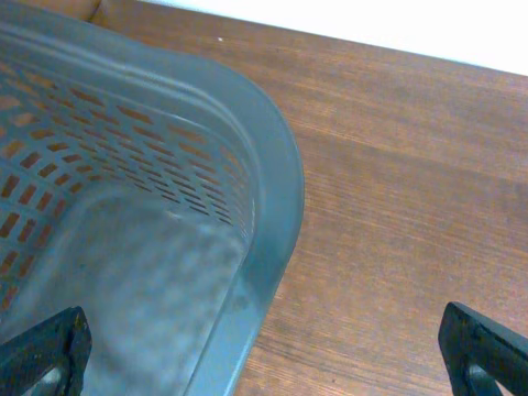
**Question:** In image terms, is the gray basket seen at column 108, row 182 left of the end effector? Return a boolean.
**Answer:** true

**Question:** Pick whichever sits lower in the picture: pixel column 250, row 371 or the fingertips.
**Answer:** pixel column 250, row 371

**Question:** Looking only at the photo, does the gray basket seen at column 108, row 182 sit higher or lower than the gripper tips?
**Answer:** higher

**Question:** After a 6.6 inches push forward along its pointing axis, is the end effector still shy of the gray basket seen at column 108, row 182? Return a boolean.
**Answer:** true

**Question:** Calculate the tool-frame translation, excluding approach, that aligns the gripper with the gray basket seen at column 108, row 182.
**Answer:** 7.5 inches left; 3.8 inches down

